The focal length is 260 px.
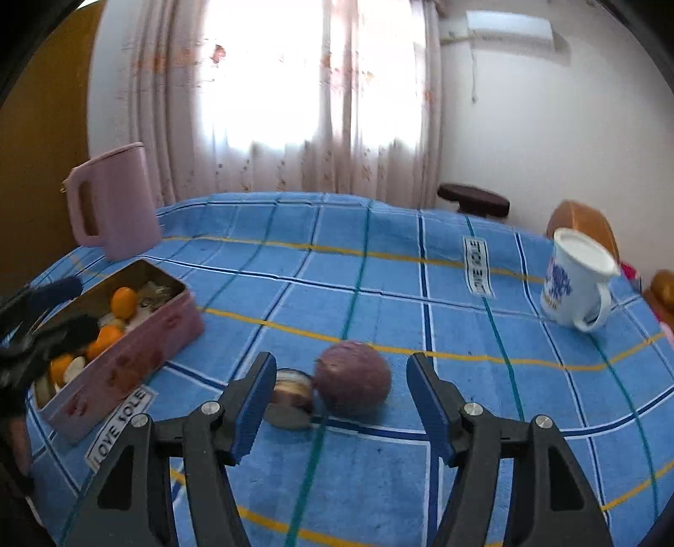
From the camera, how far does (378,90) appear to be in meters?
1.34

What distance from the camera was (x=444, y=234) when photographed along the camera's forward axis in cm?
32.8

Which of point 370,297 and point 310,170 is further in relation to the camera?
point 310,170

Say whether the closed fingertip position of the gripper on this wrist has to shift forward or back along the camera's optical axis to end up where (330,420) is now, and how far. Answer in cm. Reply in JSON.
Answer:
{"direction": "forward", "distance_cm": 3.0}

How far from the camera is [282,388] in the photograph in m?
0.15

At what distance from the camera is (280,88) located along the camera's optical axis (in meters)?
0.96

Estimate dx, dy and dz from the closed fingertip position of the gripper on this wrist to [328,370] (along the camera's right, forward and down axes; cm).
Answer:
(-0.8, 1.6, 1.1)

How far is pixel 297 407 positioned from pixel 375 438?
0.06 m

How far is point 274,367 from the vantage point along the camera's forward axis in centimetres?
11.2

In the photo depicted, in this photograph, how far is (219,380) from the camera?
181 mm

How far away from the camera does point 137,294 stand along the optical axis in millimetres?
266

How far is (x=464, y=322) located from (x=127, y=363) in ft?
1.03

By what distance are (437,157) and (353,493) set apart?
2.46 m

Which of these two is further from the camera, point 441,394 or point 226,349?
point 226,349

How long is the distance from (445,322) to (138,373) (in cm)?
29.1

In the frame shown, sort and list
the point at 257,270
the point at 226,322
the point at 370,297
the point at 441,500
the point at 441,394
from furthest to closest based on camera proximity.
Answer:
the point at 257,270 → the point at 370,297 → the point at 226,322 → the point at 441,500 → the point at 441,394

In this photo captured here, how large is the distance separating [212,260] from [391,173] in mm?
1855

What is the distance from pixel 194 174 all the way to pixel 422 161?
69.92 inches

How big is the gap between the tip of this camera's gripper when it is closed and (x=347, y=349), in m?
0.03

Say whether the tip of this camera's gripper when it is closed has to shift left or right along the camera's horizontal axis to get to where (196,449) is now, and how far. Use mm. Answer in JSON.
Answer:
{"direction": "left", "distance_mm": 40}

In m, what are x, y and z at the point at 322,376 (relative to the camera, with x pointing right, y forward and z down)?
(-0.010, 0.146, 0.051)

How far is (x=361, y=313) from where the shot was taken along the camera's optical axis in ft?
0.83

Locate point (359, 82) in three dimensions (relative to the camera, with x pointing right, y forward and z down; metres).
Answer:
(0.116, 1.186, -1.254)

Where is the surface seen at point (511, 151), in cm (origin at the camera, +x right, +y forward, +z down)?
(148.4, 162.8, -119.7)

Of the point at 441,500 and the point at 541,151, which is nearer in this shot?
the point at 441,500

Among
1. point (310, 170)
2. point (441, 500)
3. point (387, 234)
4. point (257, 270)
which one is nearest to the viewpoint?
point (441, 500)

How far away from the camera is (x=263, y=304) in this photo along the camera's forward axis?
262mm
